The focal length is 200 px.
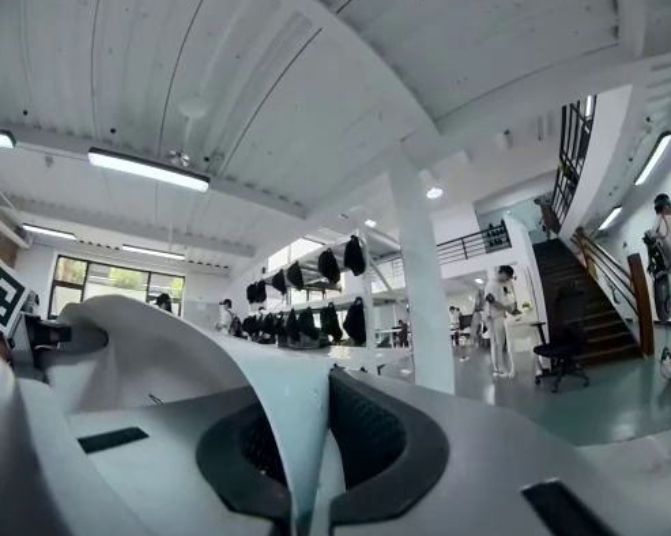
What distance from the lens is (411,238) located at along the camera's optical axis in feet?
5.170

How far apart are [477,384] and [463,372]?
71.7cm

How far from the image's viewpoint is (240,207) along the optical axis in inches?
105.30

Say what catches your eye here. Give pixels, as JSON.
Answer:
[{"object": "cloth", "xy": [297, 455]}]

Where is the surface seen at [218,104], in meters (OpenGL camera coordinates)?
(-0.914, 1.281, -1.229)

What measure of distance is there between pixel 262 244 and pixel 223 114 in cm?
263.5

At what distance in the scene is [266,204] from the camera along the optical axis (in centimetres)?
236.7

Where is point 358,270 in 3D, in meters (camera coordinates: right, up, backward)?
(0.142, -0.013, -1.260)

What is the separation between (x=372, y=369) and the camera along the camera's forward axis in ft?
3.611

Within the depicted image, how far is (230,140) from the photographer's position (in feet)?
5.284

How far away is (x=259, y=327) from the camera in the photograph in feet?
7.020

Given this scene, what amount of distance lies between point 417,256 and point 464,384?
217.0 centimetres

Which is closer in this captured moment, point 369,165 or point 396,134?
point 396,134

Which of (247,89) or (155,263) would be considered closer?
(247,89)

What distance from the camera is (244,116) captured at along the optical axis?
4.551 ft

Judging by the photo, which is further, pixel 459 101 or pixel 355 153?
pixel 355 153

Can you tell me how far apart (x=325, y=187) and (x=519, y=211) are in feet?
23.747

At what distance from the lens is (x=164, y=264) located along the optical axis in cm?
415.8
